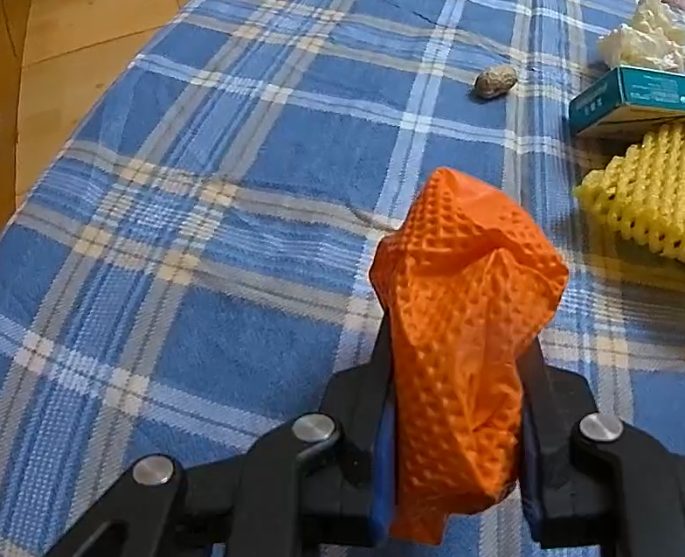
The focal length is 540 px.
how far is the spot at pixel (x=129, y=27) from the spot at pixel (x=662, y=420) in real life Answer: 154.4 cm
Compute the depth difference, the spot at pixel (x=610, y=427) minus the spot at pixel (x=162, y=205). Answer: -12.6 cm
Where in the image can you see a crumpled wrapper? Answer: (x=467, y=363)
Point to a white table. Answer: Not in frame
